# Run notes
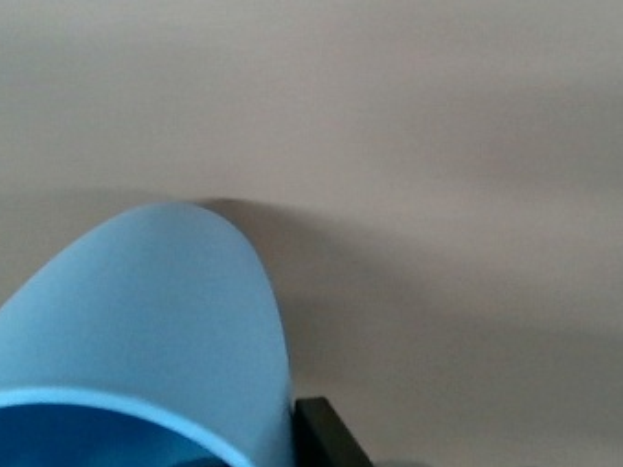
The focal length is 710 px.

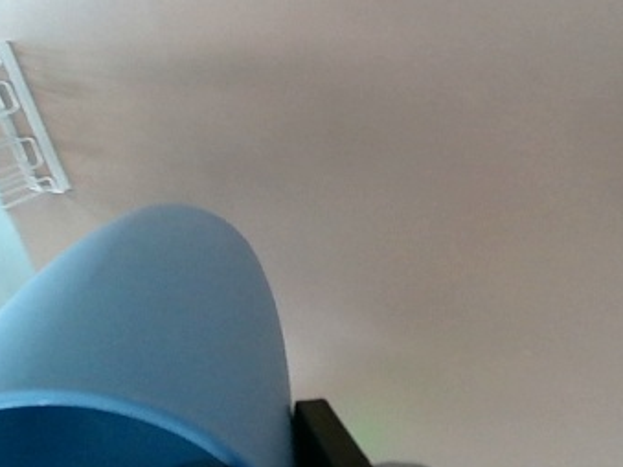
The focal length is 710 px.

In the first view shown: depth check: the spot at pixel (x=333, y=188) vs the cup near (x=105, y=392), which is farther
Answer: The spot at pixel (x=333, y=188)
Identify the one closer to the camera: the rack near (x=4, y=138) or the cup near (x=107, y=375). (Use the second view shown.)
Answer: The cup
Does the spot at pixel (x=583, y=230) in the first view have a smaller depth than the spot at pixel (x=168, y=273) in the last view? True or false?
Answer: False
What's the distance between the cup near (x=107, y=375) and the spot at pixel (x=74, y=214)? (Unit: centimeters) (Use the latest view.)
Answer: ~103.7cm
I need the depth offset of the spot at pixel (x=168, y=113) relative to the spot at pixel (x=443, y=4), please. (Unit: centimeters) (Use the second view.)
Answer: ~31.7cm
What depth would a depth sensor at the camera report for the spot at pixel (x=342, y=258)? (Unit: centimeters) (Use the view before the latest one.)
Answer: ~21.9cm
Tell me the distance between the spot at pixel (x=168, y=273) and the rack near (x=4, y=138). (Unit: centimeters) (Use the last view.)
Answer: ~112.0cm
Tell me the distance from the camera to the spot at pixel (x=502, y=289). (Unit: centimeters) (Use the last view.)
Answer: ~49.9cm
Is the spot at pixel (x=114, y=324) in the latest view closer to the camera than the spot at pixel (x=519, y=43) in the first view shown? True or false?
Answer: True
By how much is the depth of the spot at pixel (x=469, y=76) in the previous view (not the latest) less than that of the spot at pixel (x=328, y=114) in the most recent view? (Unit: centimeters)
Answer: 35.6cm
